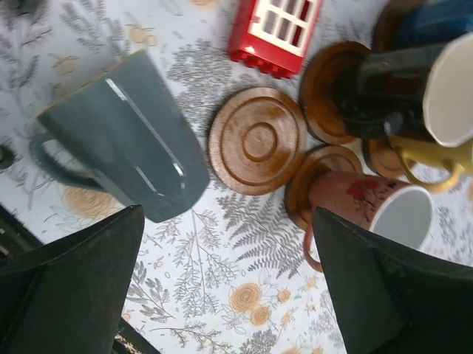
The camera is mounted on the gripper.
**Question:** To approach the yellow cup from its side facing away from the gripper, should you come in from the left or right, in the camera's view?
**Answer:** right

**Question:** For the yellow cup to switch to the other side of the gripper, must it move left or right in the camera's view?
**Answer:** left

